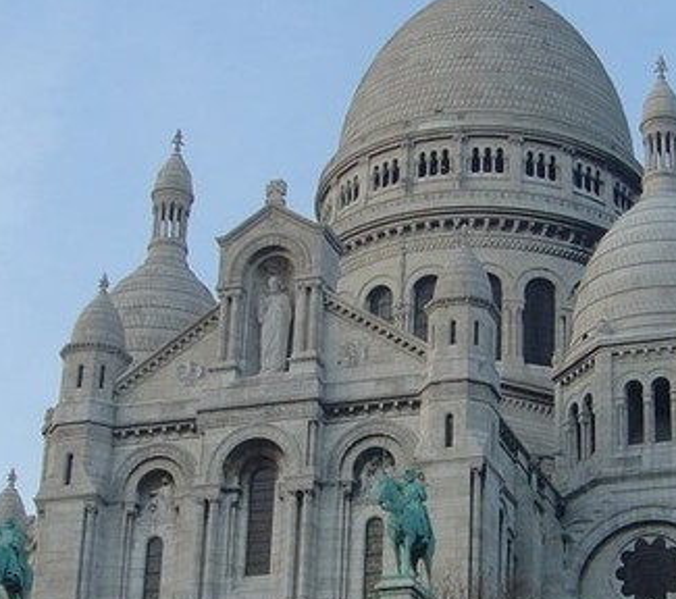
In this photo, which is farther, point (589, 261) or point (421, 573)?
point (589, 261)

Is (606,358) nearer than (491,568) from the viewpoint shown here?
No

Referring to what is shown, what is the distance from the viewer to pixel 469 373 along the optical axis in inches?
2467

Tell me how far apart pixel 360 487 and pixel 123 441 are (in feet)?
27.9

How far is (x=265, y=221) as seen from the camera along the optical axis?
68533 mm

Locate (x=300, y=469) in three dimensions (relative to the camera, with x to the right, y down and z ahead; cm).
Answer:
(-113, 514, 6387)

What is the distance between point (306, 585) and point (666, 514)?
14.1 meters

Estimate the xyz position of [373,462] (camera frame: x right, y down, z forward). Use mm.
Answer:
(1078, 4979, 64270)

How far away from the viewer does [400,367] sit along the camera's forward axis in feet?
213

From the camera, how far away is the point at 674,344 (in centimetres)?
7197

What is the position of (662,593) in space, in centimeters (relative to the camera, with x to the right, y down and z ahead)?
(1068, 969, 6922)

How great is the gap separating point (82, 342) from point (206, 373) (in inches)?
185

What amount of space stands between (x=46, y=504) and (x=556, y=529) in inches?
671

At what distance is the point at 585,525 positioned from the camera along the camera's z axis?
70.7 meters

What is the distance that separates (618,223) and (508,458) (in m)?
15.1

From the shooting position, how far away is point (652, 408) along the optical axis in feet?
236

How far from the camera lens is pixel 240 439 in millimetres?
65186

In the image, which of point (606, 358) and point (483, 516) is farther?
point (606, 358)

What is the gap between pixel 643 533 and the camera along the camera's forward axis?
2767 inches

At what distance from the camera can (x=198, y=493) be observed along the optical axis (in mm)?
64905

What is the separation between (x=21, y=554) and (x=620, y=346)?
2228 centimetres
